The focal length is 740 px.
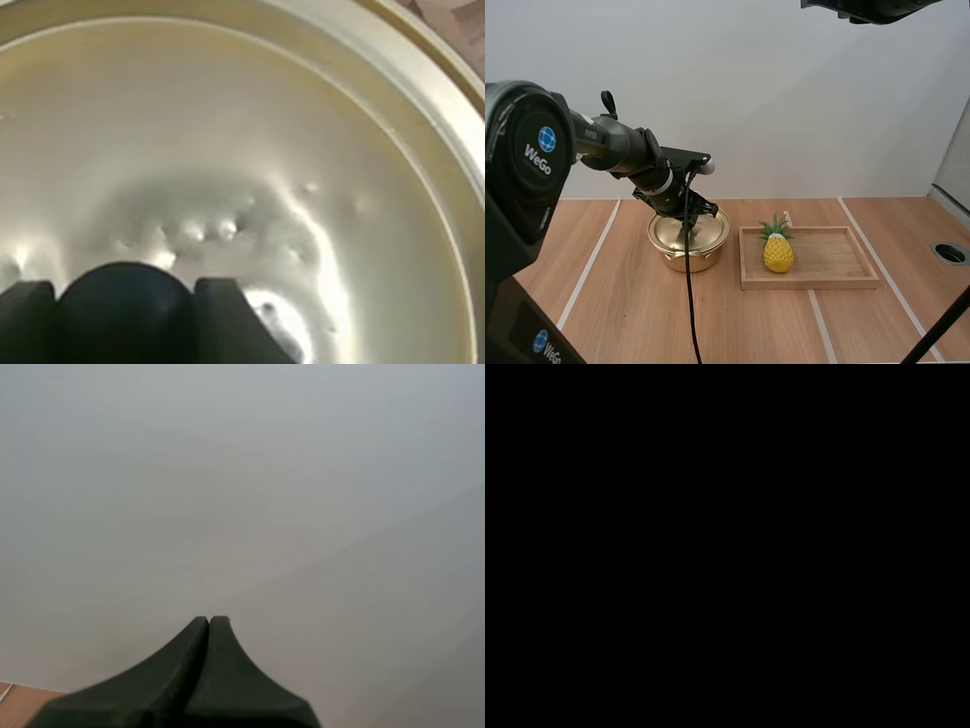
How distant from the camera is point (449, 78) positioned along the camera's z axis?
154 millimetres

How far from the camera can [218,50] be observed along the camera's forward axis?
6.08 inches

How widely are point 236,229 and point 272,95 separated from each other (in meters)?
0.030

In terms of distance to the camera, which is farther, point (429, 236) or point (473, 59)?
point (473, 59)

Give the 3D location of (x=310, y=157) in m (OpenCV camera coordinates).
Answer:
(0.014, -0.005, 0.149)

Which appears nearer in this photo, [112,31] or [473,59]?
[112,31]

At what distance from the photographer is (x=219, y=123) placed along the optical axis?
0.149m

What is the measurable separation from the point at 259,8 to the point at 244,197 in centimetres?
4.1

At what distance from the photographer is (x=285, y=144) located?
0.149m

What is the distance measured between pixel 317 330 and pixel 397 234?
0.082ft

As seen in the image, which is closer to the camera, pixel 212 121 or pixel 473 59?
pixel 212 121

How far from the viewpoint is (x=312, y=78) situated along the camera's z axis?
0.154m

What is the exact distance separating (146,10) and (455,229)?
0.078 m

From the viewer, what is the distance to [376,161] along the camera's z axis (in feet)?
0.495

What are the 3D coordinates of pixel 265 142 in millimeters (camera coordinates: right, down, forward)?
(4, -8, 149)

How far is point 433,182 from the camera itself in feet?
0.496

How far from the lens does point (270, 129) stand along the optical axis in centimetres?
15.0

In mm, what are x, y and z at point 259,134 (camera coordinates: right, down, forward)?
(3, -10, 149)

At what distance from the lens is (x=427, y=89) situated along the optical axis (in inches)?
6.05

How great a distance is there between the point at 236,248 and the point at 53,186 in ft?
0.127

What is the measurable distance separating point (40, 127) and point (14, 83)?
1.2cm
